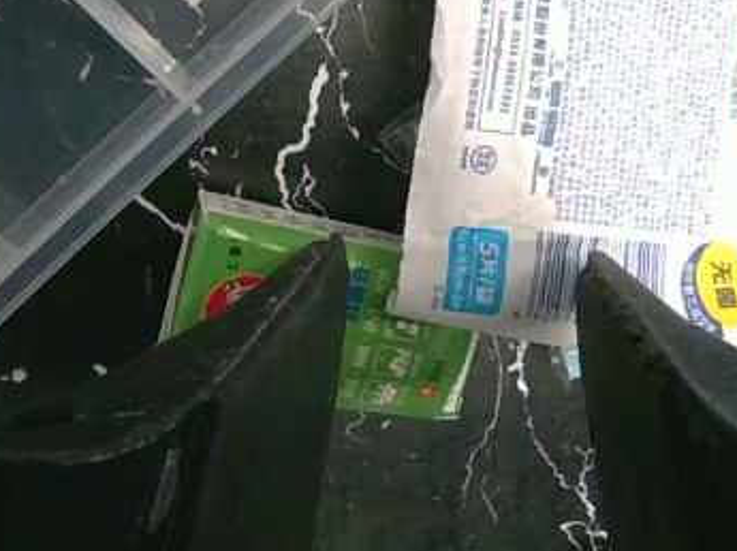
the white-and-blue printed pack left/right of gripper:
Right
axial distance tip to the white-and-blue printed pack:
30 millimetres
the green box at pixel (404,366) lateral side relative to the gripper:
Left
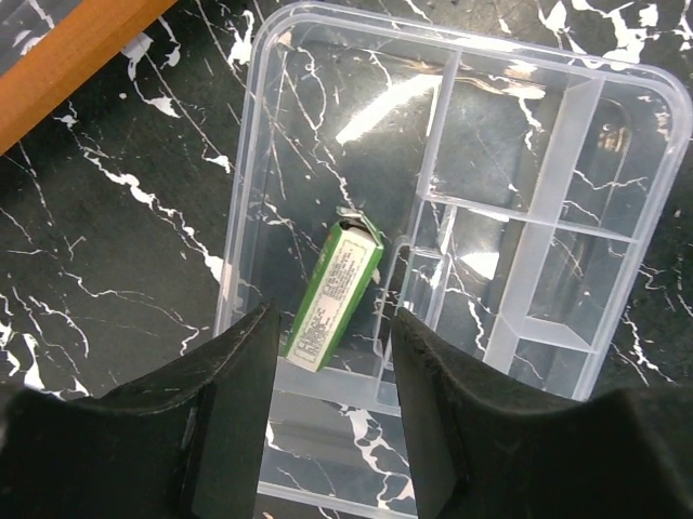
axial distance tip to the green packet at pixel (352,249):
20 millimetres
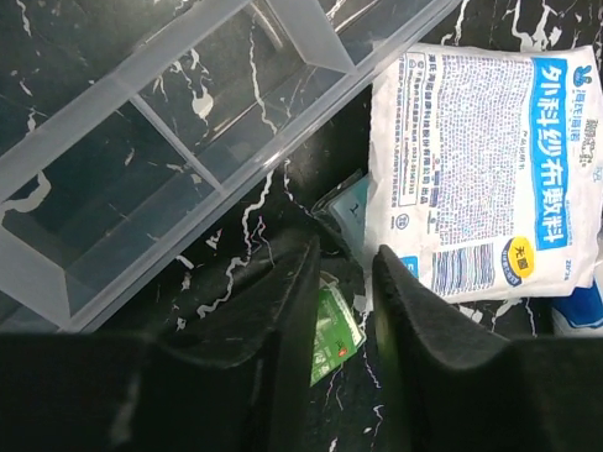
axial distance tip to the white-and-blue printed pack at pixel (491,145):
35 millimetres
